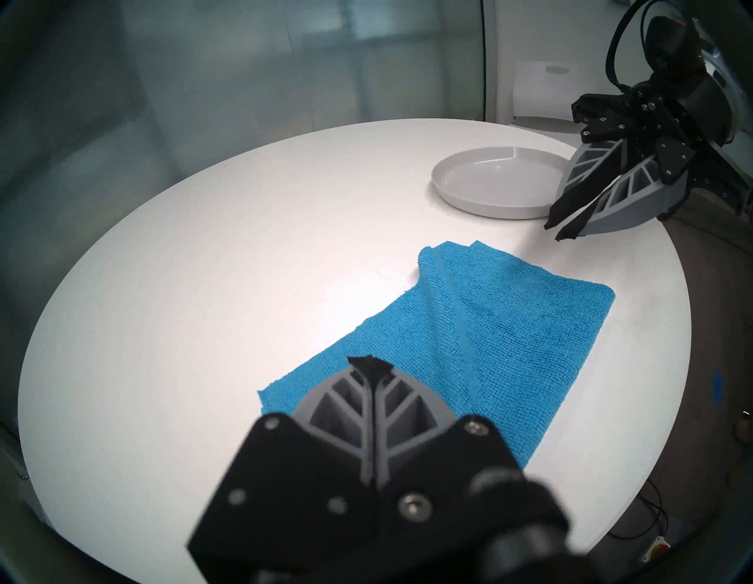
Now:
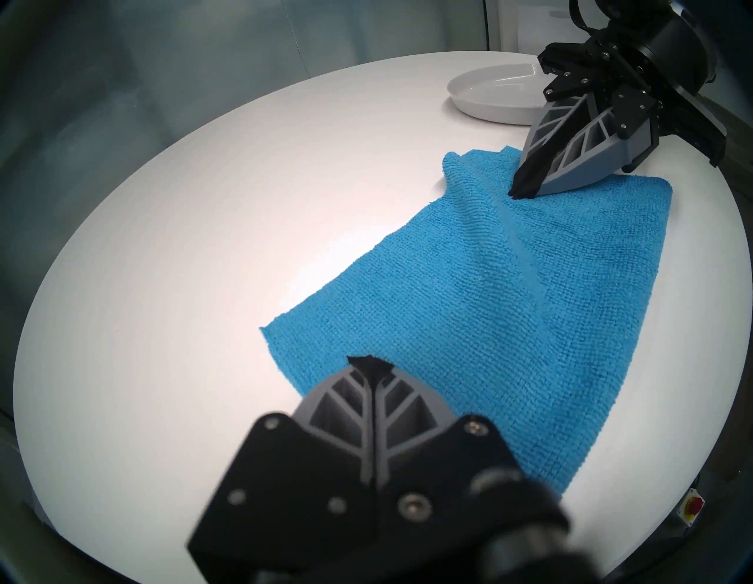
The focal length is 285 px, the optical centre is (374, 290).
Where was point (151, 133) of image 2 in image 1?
[157, 162]
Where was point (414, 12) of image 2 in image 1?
[418, 68]
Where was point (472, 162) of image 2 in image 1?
[443, 254]
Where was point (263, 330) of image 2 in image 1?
[259, 393]
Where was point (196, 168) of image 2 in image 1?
[200, 214]
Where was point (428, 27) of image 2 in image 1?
[429, 83]
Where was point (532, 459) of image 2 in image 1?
hidden
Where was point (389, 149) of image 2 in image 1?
[376, 229]
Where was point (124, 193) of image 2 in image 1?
[128, 224]
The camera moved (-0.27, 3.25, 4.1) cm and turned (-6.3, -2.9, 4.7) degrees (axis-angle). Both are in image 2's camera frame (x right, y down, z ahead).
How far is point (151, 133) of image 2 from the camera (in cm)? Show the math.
Same point in image 1: (157, 162)
Lens distortion: too large to triangulate
Depth by eye ≈ 60.7 cm
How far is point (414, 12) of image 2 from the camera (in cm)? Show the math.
Same point in image 1: (418, 68)
Lens distortion: too large to triangulate
Depth by eye ≈ 100.8 cm
